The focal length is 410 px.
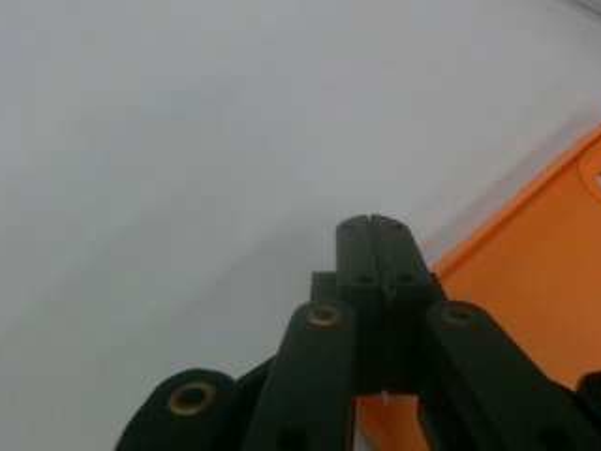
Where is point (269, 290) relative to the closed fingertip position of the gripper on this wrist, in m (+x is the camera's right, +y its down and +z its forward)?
(-0.026, 0.011, 0.006)

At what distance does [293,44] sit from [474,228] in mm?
100

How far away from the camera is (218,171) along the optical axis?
13.6 cm

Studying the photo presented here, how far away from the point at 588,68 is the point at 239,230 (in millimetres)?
158

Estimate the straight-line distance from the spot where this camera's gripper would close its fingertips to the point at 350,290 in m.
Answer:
0.050

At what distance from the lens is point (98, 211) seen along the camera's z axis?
129mm

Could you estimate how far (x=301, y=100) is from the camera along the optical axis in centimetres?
15.0

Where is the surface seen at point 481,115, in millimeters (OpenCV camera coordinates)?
(68, -41, 149)

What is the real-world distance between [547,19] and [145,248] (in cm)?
19.2

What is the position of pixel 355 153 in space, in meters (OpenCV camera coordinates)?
(0.019, -0.025, 0.140)

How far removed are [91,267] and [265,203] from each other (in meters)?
0.053

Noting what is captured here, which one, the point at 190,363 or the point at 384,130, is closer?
the point at 190,363

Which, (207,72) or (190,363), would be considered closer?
(190,363)

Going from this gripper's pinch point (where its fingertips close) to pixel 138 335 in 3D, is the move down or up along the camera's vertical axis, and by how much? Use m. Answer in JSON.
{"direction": "down", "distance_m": 0.022}

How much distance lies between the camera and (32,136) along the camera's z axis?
0.140 meters

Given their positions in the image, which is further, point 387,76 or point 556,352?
point 387,76

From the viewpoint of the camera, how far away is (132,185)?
133 mm

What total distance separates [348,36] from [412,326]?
0.138m

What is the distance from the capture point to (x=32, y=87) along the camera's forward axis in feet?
0.490

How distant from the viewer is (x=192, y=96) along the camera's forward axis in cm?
14.9

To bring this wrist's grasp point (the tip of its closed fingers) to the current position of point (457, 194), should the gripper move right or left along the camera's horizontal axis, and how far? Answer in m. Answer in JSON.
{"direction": "right", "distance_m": 0.035}

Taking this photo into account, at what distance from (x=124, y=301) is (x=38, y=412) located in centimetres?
3.2

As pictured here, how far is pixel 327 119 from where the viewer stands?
14.6 centimetres

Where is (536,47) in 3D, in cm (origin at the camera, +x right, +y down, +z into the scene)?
(10.0, -7.6, 16.6)

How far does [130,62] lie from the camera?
0.156 meters
